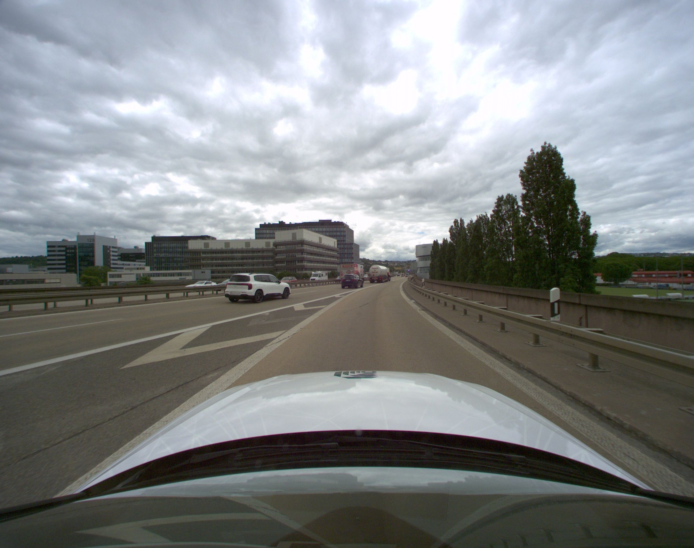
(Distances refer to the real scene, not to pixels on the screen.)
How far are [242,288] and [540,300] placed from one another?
12358 millimetres

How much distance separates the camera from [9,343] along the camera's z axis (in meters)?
5.90

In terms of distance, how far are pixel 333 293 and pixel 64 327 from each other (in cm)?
1632

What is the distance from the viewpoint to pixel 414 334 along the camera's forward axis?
268 inches

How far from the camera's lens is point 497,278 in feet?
120

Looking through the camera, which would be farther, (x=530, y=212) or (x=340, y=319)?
(x=530, y=212)

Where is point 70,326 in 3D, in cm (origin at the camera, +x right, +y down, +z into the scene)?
(-851, 160, 785)

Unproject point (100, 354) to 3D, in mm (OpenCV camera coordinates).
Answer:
(-4961, 1589, 5122)

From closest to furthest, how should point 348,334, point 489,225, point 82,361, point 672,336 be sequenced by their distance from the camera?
point 672,336 < point 82,361 < point 348,334 < point 489,225

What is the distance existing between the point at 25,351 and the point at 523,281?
106 ft

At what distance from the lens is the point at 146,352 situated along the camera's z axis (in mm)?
5173

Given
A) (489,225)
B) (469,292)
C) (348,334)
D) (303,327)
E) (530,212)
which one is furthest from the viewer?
(489,225)

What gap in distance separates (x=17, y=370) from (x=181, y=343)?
230 centimetres

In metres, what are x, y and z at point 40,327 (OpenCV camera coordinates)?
(-9.21, 1.60, 7.68)

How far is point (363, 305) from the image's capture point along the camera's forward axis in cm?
1319

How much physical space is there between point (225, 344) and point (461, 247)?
57.1m

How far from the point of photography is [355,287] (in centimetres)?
2911

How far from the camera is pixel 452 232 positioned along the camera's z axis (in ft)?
247

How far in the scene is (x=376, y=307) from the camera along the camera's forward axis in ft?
41.6

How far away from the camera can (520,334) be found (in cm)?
619

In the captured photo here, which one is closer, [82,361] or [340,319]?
[82,361]

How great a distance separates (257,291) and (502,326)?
11.9 m

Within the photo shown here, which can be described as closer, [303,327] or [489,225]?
[303,327]
